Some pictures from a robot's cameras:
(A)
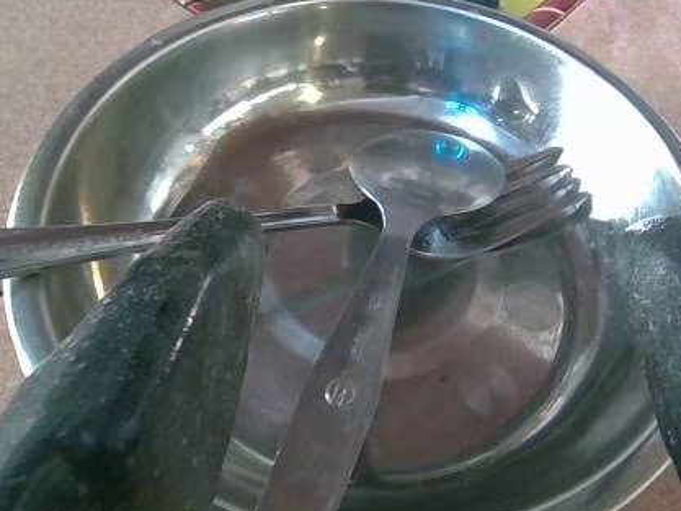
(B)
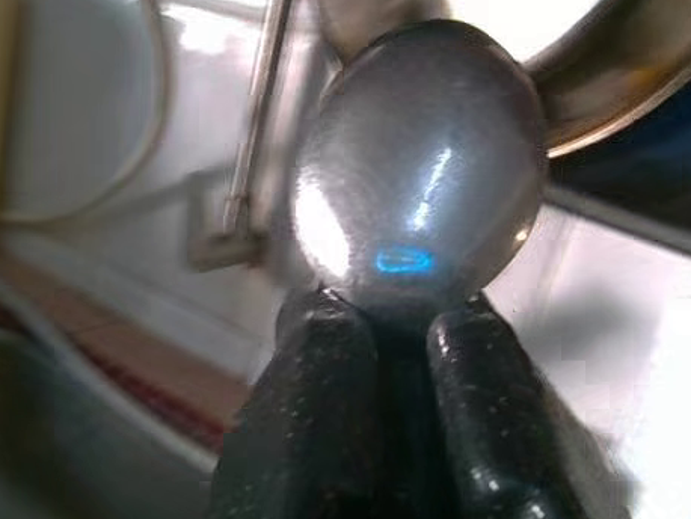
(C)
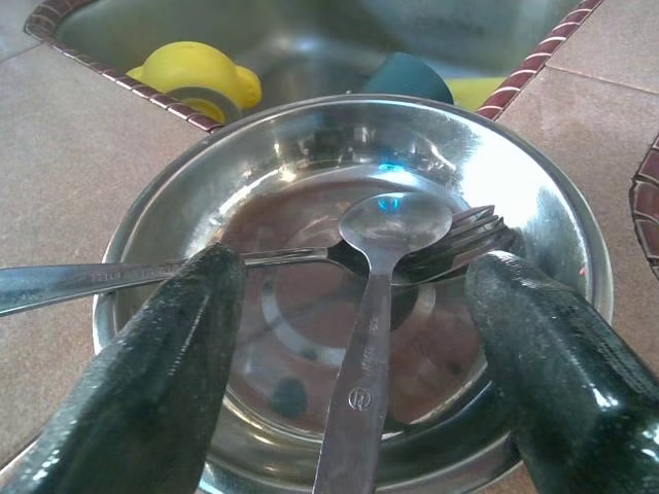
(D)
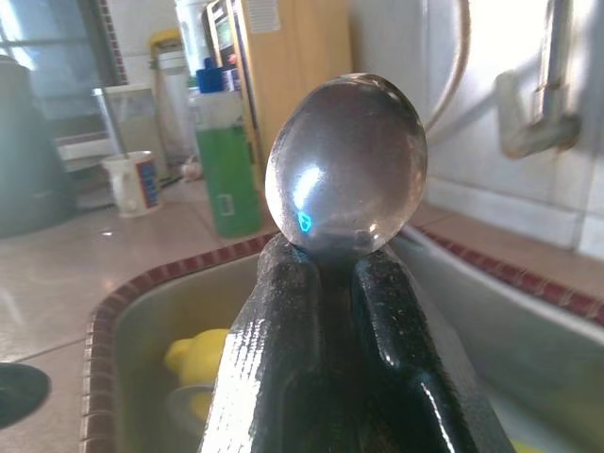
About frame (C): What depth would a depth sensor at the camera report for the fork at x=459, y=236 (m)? 0.144
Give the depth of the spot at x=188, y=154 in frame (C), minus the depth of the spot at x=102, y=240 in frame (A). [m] 0.022
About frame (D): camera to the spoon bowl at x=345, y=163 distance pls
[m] 0.079
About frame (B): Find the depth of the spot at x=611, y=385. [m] 0.364
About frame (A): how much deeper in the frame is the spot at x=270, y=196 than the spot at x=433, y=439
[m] 0.030
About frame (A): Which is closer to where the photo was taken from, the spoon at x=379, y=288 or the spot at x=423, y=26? spoon at x=379, y=288
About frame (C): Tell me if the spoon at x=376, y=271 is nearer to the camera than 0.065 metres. No
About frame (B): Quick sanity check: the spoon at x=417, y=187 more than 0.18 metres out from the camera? No
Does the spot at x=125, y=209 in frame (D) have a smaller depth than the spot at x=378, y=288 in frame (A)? No
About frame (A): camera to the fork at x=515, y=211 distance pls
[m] 0.159
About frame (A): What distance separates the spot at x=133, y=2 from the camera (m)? 0.225
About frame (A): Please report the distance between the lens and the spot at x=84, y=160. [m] 0.147
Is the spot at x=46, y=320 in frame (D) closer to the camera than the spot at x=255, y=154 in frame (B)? Yes
